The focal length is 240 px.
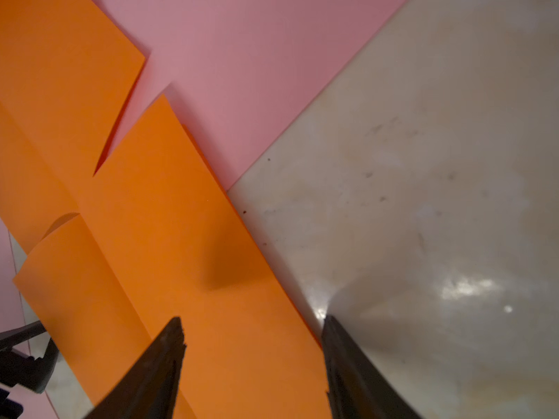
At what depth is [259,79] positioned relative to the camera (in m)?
0.084

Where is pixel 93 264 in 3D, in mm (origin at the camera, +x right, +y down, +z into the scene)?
(-122, 34, 141)

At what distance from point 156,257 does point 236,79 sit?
9.2 centimetres

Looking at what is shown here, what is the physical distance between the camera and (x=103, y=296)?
0.478 feet

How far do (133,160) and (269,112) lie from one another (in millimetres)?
72

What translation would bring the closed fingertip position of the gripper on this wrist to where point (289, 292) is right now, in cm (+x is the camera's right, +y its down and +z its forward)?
(1.5, -1.4, 0.7)

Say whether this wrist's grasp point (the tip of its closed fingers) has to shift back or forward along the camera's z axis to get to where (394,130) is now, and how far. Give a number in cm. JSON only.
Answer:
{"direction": "back", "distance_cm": 2.0}

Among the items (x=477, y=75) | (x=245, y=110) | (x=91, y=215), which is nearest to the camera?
(x=477, y=75)

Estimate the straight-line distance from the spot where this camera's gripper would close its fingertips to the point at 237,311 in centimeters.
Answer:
1.8

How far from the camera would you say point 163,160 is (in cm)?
10.1

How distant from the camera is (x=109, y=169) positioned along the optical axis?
113mm

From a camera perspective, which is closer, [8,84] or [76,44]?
[76,44]

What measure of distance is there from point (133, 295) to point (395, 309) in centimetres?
13.7

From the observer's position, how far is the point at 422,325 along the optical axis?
89 mm

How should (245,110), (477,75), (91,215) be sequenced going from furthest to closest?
(91,215)
(245,110)
(477,75)

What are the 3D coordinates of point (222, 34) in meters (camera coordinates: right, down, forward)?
(-0.022, -0.061, 0.084)

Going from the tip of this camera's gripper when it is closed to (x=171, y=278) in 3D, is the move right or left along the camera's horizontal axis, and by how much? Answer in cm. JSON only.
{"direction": "left", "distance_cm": 4.6}

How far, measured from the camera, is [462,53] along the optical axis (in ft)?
0.221

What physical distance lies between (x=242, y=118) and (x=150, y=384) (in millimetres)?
86

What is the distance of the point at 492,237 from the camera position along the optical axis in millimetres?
76

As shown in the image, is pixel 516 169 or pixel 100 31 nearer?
pixel 516 169

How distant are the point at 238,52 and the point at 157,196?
2.74 inches

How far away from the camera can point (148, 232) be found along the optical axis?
11.6cm

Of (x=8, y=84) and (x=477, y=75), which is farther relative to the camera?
(x=8, y=84)

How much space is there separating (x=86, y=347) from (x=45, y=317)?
4.2 cm

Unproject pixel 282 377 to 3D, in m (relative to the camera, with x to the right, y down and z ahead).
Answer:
(0.001, 0.072, 0.112)

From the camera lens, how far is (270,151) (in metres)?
0.090
